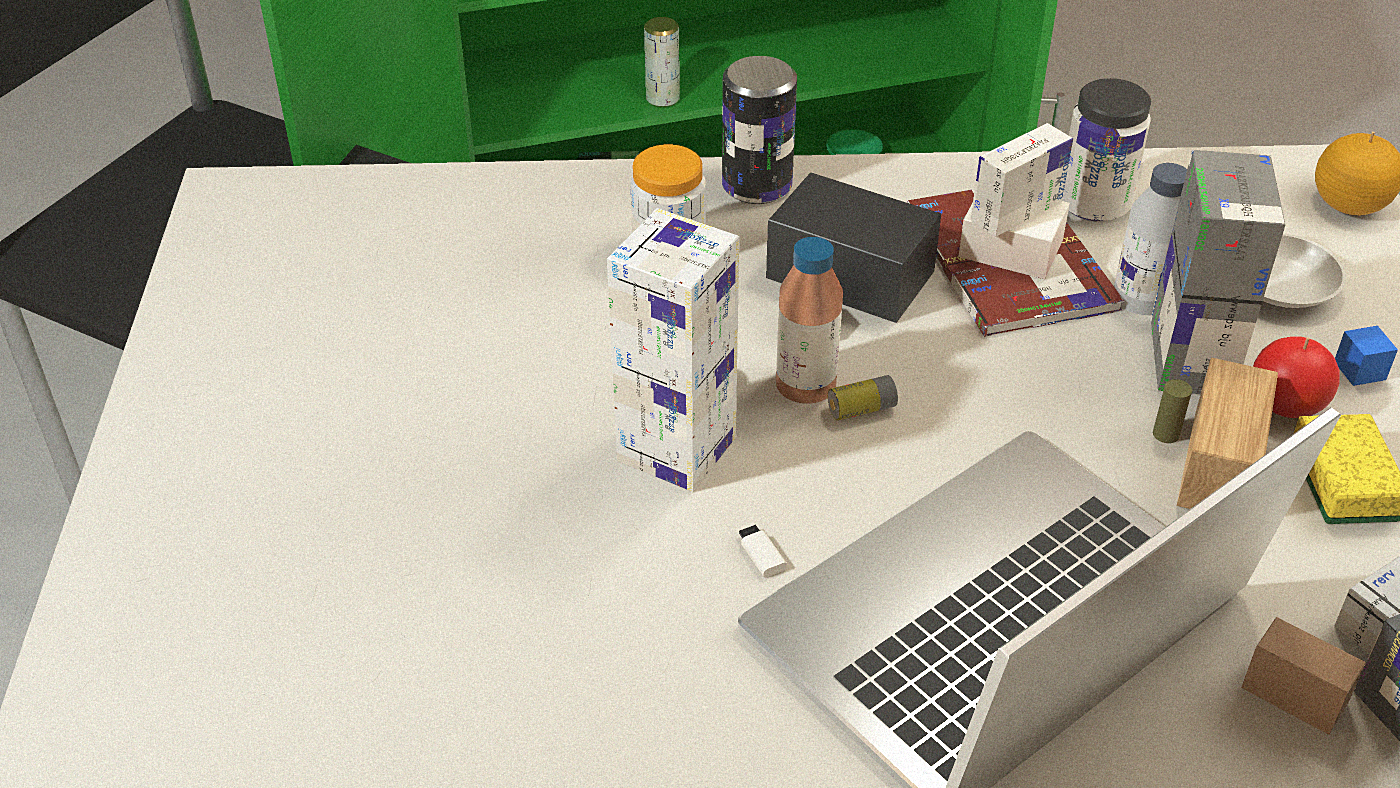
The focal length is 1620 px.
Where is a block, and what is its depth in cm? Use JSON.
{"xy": [1365, 355], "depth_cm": 129.7}
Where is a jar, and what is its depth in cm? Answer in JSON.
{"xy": [1106, 148], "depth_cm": 142.3}
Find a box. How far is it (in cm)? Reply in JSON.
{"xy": [674, 346], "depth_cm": 114.2}
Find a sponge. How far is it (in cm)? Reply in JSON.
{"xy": [1355, 473], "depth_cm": 120.4}
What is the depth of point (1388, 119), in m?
2.986
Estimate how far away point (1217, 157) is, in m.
1.254
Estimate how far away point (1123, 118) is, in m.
1.404
